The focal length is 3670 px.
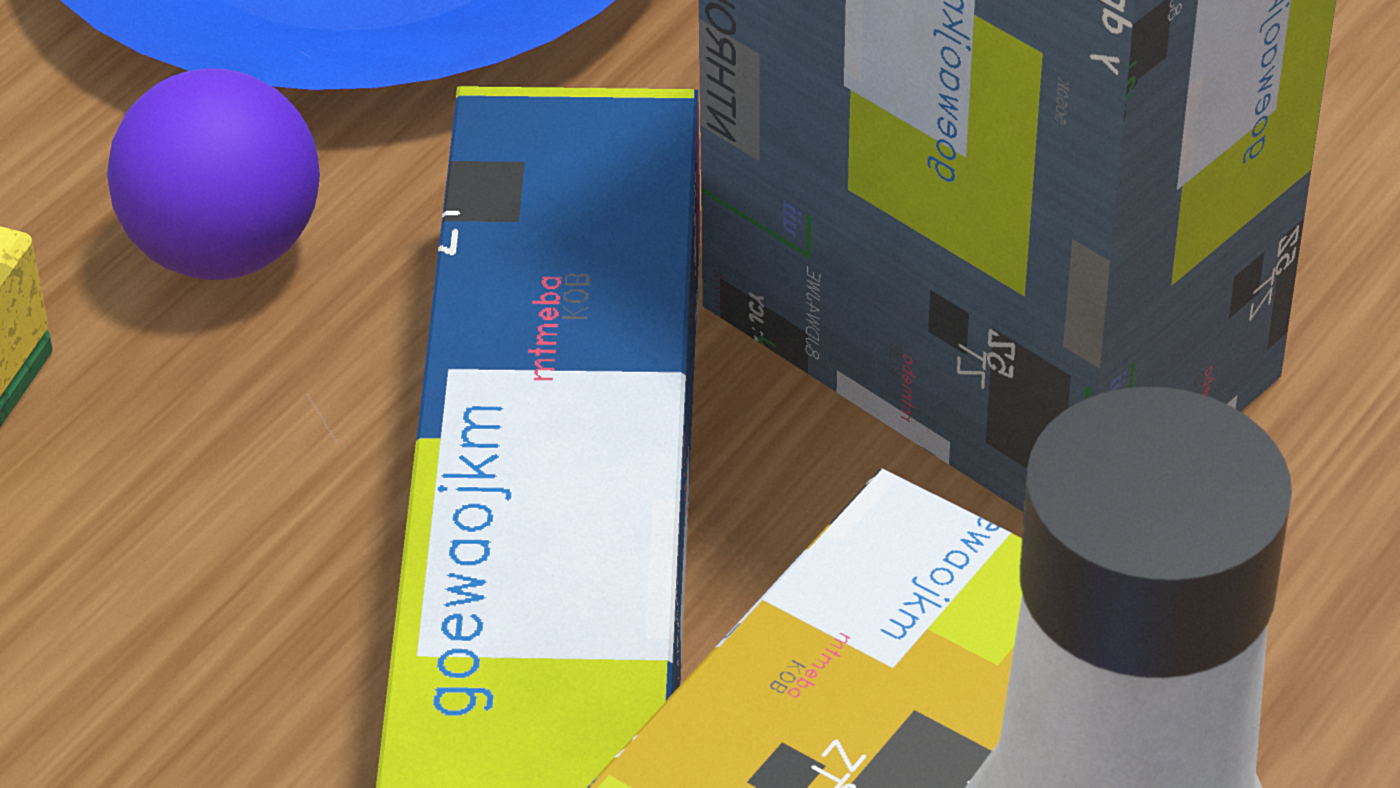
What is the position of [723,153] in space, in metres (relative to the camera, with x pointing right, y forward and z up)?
(0.005, 0.731, 0.048)

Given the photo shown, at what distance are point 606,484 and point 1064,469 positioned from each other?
26.7 centimetres

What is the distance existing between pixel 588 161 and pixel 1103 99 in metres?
0.138

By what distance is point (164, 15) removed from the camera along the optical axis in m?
0.818

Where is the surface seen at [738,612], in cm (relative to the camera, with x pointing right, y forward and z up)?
(0.7, 70.9, -4.2)

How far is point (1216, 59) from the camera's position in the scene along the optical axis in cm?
65.4

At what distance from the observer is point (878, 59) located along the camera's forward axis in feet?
2.226

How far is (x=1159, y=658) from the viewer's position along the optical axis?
416mm

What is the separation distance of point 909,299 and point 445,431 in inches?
3.76

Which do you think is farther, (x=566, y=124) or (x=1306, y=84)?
(x=566, y=124)

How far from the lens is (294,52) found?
2.654 ft

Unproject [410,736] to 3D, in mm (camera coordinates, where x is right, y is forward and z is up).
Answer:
(-50, 637, -59)

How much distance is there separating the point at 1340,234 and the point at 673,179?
14.9 cm

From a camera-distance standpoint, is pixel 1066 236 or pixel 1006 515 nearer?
pixel 1066 236

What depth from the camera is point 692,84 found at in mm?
818

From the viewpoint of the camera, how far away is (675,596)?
660mm

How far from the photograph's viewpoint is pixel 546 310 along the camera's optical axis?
71.1 cm

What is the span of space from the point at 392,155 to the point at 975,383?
0.159m

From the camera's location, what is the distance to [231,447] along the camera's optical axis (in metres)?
0.741

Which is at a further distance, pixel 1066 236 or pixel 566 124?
pixel 566 124

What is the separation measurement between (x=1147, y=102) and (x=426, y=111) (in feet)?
0.723
